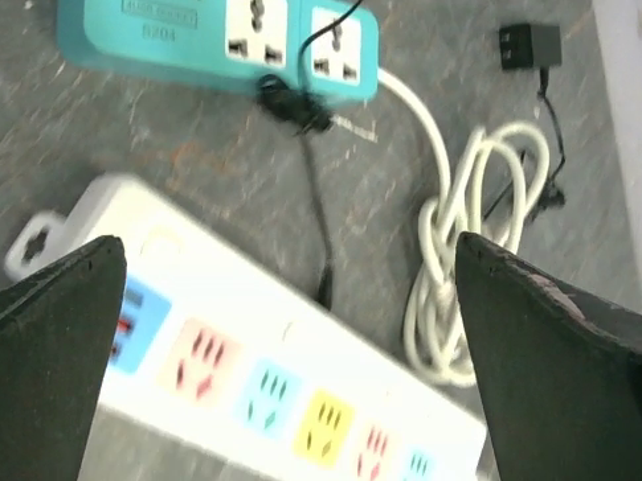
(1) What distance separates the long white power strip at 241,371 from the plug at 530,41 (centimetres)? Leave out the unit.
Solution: 33.5
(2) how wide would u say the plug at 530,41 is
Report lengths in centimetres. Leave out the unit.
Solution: 3.5
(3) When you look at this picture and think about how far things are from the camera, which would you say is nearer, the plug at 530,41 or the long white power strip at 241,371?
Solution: long white power strip
